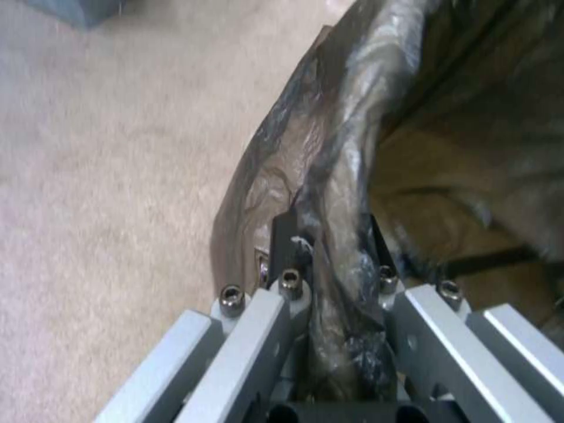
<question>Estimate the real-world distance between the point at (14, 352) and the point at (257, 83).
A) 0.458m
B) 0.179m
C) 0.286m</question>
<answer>A</answer>
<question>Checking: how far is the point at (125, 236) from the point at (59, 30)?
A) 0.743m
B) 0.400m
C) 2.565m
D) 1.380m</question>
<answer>B</answer>
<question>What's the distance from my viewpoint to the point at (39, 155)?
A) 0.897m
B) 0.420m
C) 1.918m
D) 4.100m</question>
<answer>B</answer>
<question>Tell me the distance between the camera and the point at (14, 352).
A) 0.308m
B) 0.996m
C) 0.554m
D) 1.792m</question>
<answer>A</answer>
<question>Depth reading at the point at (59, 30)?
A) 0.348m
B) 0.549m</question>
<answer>B</answer>
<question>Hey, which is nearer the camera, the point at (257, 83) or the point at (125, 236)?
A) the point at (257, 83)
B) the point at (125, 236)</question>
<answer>B</answer>
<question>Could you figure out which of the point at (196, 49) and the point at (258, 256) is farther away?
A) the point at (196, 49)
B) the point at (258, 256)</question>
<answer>A</answer>
